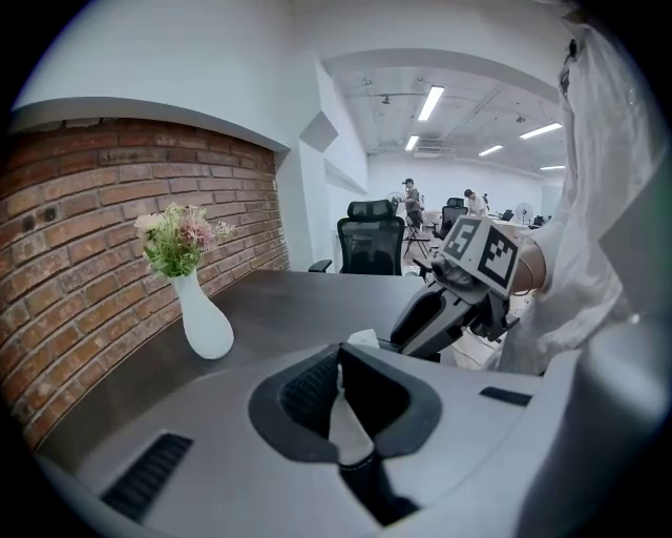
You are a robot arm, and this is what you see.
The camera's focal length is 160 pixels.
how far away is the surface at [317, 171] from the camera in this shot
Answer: 1055 mm
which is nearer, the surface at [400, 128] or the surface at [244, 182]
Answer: The surface at [244, 182]
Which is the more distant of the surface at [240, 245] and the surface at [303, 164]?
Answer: The surface at [303, 164]
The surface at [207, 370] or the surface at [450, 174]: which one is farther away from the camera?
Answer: The surface at [450, 174]
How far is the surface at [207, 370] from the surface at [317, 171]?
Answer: 1244 mm
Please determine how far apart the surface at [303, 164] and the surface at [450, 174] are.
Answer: 5052 mm
